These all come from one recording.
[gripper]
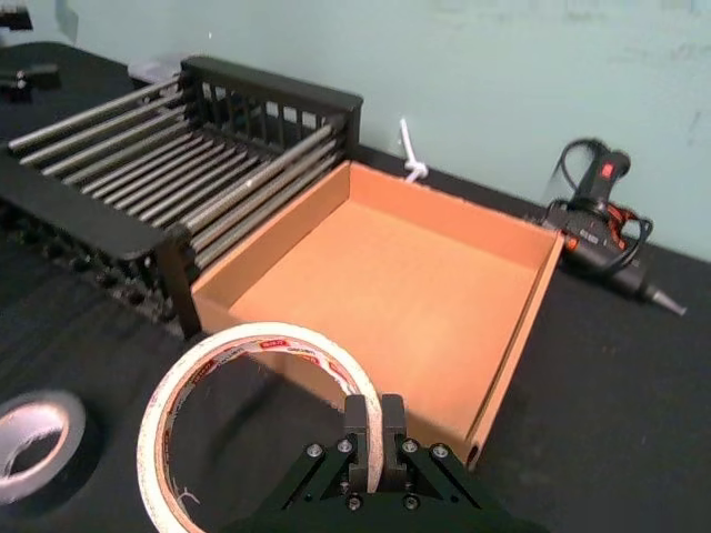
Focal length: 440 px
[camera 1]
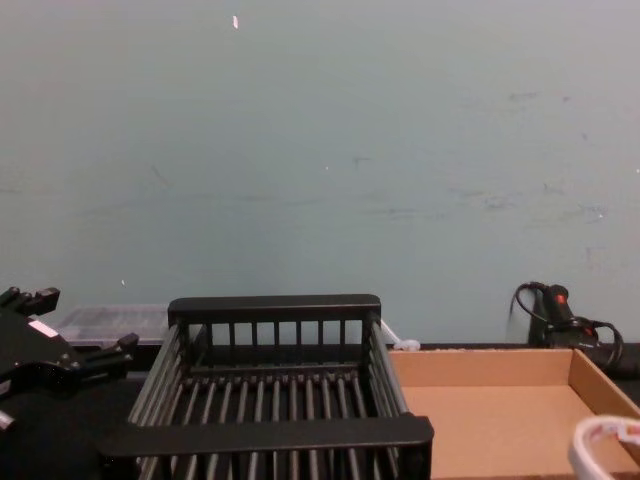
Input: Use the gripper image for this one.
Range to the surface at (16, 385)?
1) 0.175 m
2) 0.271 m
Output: 2) 0.271 m
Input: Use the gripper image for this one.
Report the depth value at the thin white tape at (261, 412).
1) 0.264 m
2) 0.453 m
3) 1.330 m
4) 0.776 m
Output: 1) 0.264 m
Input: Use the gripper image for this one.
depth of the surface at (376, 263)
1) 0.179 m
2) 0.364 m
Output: 2) 0.364 m
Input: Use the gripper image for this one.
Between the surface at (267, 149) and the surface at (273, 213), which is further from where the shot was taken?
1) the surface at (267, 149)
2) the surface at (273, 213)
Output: 1) the surface at (267, 149)
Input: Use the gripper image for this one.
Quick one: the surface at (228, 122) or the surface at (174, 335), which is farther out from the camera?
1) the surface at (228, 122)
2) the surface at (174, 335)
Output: 1) the surface at (228, 122)
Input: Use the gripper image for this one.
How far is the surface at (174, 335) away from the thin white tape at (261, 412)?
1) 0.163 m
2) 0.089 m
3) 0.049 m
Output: 2) 0.089 m
